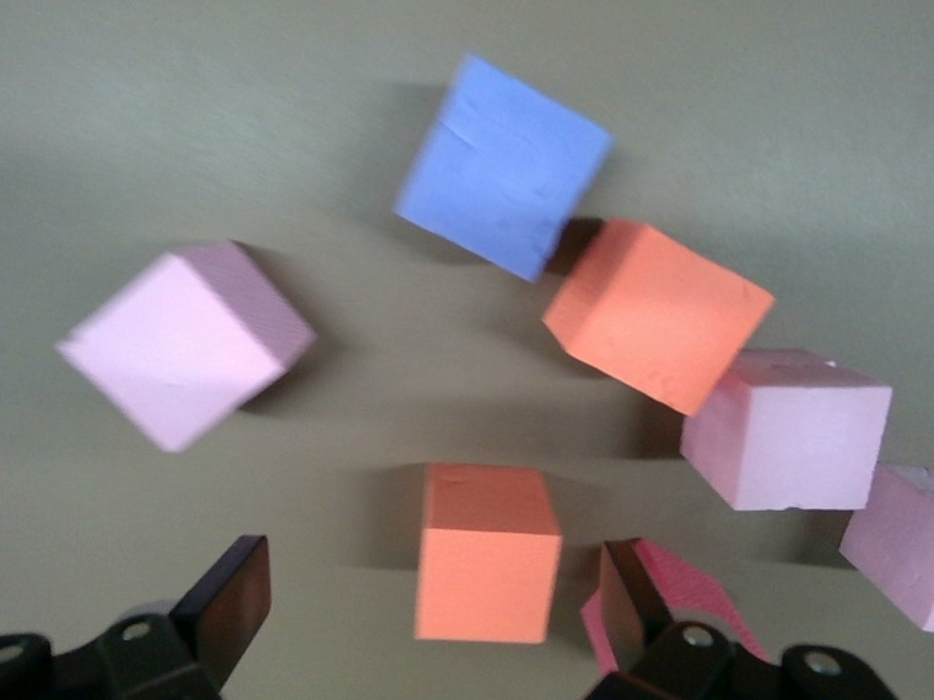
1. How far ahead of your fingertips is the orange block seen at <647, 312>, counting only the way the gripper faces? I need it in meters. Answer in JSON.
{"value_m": 0.070}
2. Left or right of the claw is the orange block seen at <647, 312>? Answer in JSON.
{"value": "right"}
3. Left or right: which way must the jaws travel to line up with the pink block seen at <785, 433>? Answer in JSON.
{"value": "right"}
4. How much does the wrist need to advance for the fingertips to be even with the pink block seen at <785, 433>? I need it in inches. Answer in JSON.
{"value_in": 3.2}
